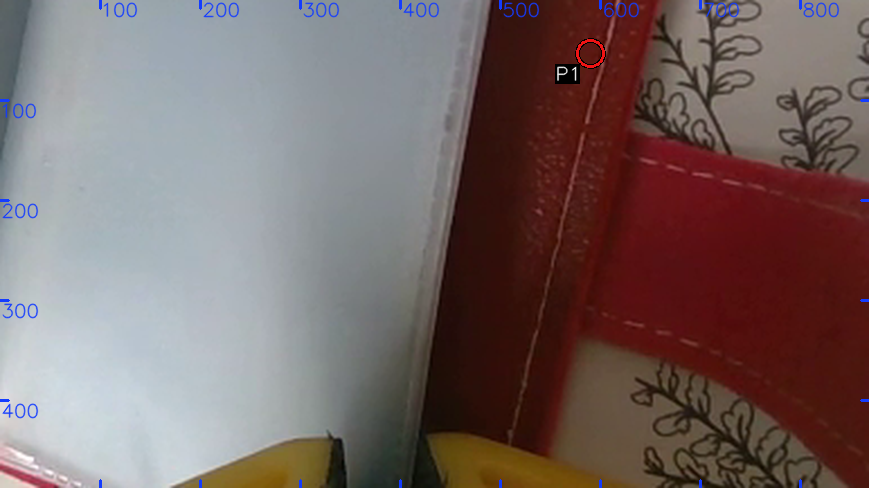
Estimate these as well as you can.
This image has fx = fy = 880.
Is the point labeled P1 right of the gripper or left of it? Right
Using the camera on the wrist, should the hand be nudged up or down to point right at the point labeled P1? Up
